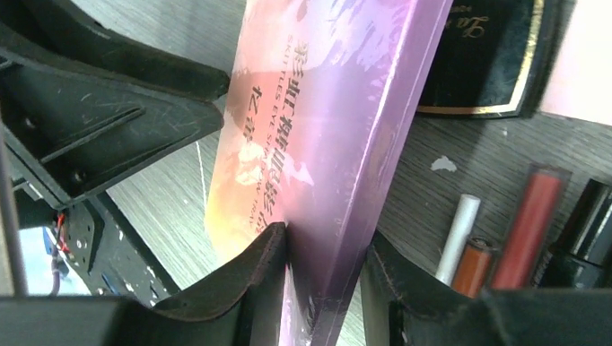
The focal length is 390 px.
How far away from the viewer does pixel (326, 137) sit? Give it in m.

0.122

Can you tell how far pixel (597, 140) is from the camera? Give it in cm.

12.3

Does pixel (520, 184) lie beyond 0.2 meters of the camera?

no

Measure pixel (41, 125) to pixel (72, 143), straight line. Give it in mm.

16

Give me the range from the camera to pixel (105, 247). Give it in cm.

39.0

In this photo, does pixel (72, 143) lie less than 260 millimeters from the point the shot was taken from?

yes

